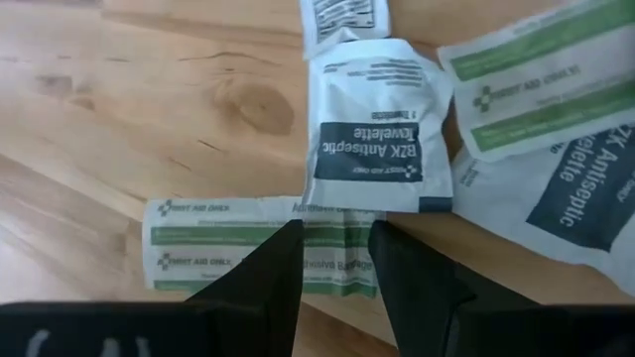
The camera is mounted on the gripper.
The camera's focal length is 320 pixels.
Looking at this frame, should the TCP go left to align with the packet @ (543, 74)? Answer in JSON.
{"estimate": false}
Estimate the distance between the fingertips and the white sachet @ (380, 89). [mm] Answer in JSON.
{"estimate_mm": 49}
